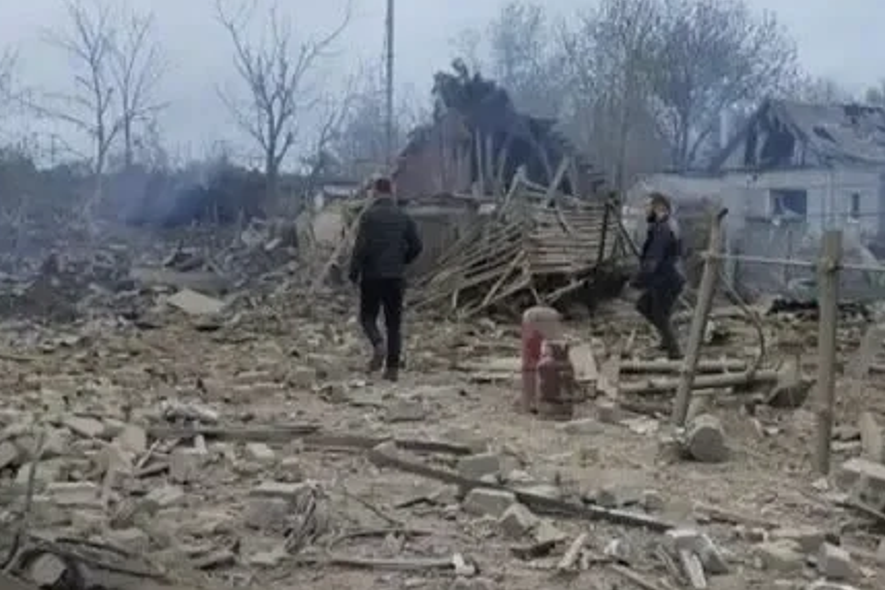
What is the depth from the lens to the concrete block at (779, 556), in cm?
561.3
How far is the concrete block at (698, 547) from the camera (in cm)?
570.3
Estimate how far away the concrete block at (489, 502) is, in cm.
650.0
